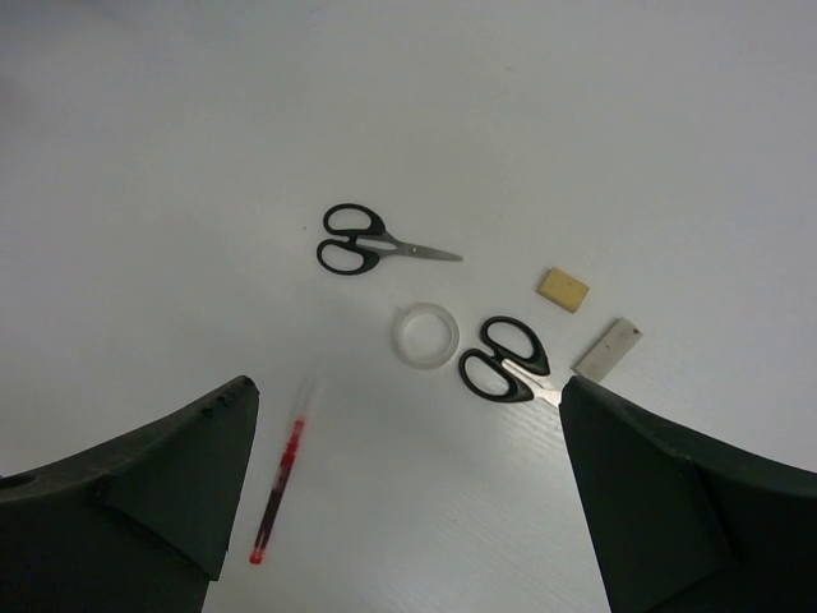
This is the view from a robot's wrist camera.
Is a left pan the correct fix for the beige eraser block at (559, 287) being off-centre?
No.
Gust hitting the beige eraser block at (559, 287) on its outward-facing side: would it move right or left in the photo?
Left.
